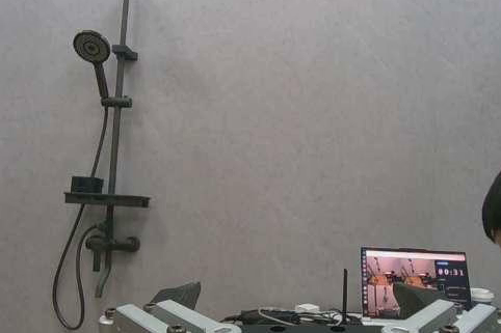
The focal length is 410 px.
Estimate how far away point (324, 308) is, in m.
1.502
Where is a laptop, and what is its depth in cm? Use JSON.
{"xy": [390, 271], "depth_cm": 130.8}
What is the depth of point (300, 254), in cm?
151.2
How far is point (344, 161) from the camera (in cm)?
151.7
